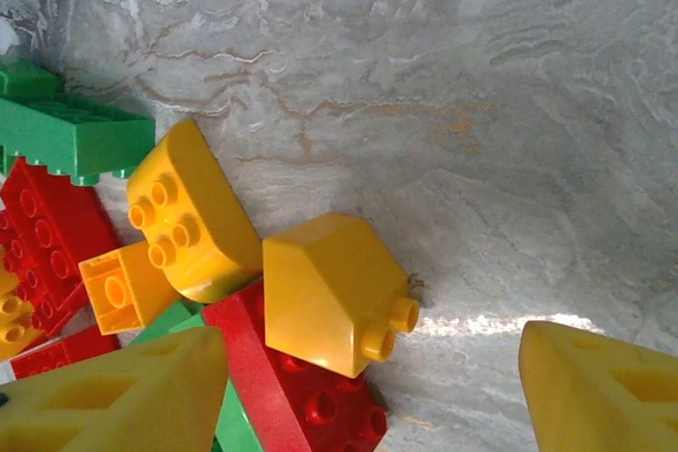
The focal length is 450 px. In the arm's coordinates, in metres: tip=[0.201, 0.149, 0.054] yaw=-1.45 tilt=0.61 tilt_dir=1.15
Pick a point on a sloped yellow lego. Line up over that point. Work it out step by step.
Sloped yellow lego: pixel (327, 291)
Spot straight below the gripper: (446, 282)
Offset right in the picture ≈ -0.019 m
Offset up in the picture ≈ 0.005 m, after correcting for the viewing angle (in raw pixels, the point is below the landing spot)
Picture right, in the arm's axes = (cos(yaw), sin(yaw)) = (cos(-1.45), sin(-1.45)) = (0.121, -0.993)
Picture up, in the arm's axes = (-sin(yaw), cos(yaw)) = (0.993, 0.121)
Move = offset right × picture right + offset up × picture up = -0.019 × (0.121, -0.993) + 0.005 × (0.993, 0.121) = (0.003, 0.019) m
New position = tip + move = (0.201, 0.149) + (0.003, 0.019) = (0.204, 0.168) m
Distance to move = √(0.003² + 0.019²) = 0.019 m
Already lined up (within 0.02 m)? 0.019 < 0.02, so yes
